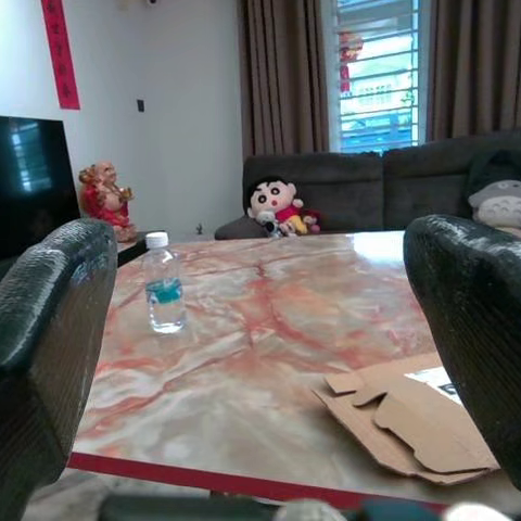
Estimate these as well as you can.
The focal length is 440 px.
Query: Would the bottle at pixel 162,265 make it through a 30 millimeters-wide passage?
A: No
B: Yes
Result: A: No
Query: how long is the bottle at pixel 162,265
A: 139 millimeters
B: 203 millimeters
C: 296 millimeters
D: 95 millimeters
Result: A: 139 millimeters
